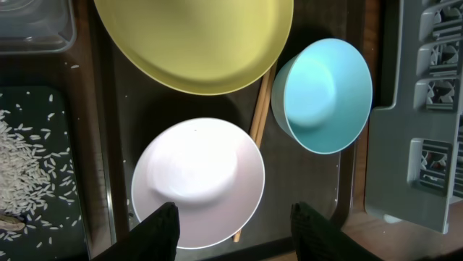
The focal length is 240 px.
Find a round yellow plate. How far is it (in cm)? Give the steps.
Location: (205, 44)
Endpoints: (119, 47), (283, 47)
Apparent size = 283 - 119 = 164 px
True size ≈ 15.8 cm
Depth = focal length · true size / apparent size = 240 · 15.8 / 164 = 23.1 cm
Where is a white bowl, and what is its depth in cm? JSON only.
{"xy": [200, 171], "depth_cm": 24.9}
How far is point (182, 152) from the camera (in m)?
0.239
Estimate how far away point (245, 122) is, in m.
0.263
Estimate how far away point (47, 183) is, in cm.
20.1
